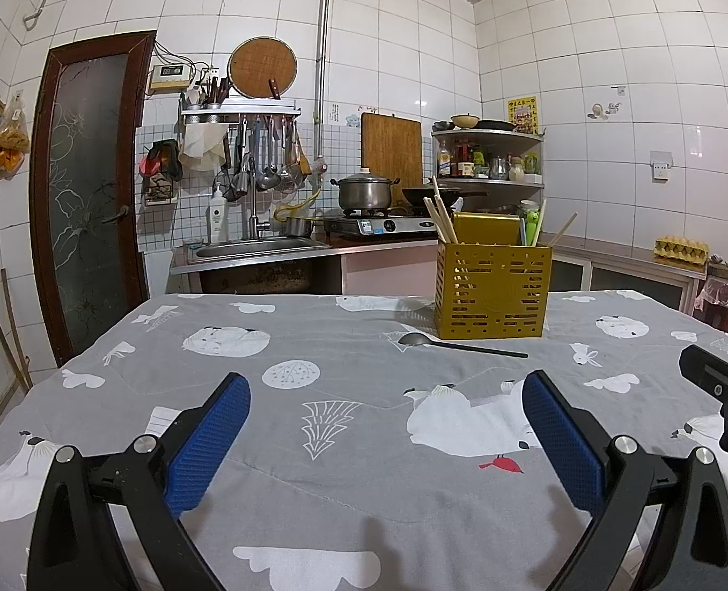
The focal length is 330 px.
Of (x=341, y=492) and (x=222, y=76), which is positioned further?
(x=222, y=76)

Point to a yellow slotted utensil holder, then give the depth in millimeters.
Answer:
(493, 291), 410 millimeters

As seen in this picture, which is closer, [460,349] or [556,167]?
[460,349]

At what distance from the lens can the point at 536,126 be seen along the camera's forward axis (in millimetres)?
1794

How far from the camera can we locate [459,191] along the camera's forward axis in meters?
1.548

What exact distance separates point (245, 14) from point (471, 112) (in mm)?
1708

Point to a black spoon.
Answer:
[460, 345]

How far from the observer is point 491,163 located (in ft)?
6.196

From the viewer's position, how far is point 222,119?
1.274m

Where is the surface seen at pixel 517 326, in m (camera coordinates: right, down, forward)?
(0.211, 0.045, 0.420)

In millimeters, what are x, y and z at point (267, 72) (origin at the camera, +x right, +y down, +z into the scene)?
(-506, -1116, 1353)

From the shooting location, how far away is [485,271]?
0.405 metres

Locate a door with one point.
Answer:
(87, 188)

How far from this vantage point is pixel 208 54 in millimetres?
1186

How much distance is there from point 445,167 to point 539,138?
0.682 metres

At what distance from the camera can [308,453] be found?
0.747 feet

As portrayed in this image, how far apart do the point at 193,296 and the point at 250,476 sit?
0.459 metres

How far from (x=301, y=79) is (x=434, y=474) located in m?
1.829

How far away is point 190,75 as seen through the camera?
1.152 meters

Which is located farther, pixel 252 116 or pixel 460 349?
pixel 252 116

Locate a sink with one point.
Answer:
[261,248]

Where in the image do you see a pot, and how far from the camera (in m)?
(366, 193), 1.410 m
